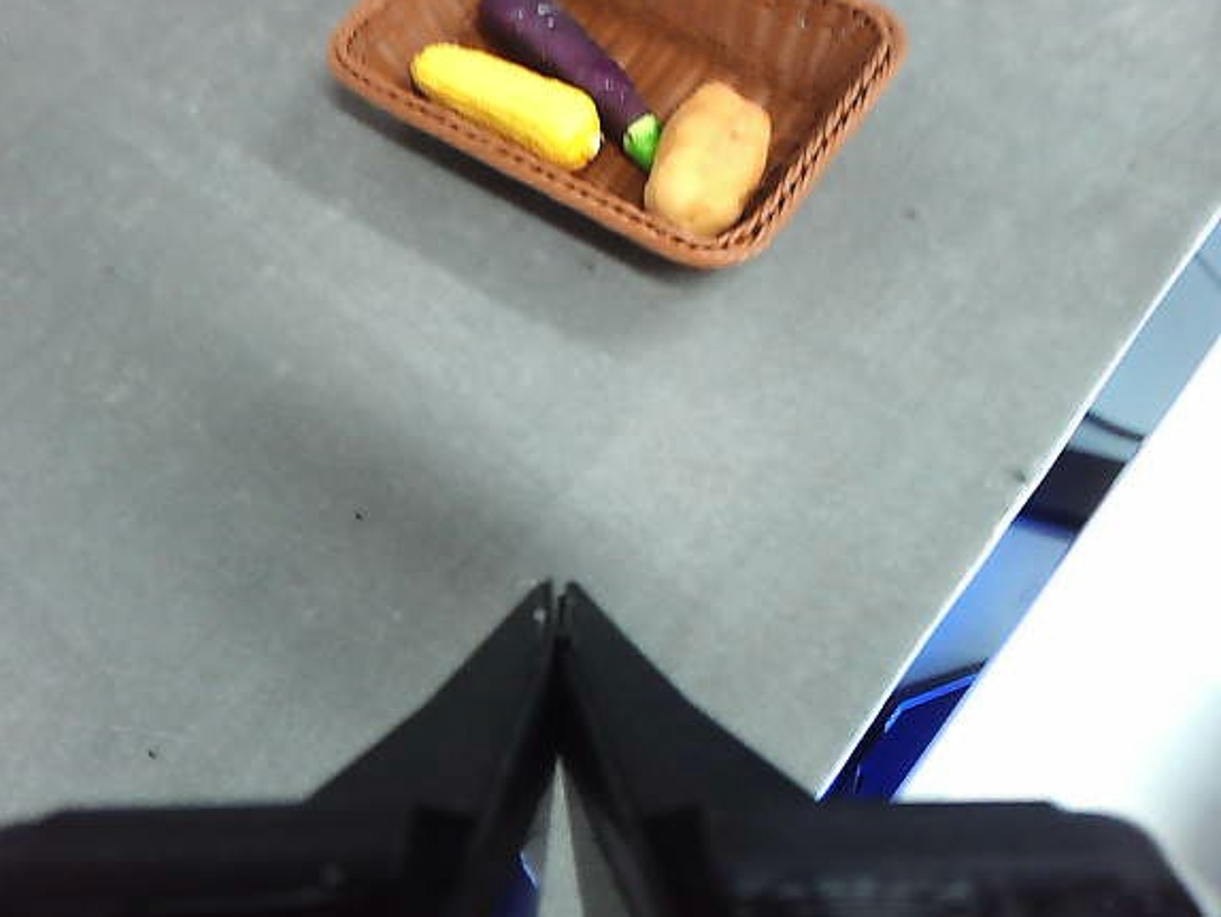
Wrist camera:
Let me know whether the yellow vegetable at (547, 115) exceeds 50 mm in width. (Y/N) N
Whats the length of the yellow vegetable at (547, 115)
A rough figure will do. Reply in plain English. About 120 mm, I think.
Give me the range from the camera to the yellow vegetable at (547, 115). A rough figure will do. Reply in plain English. The yellow vegetable at (547, 115) sits about 528 mm away.
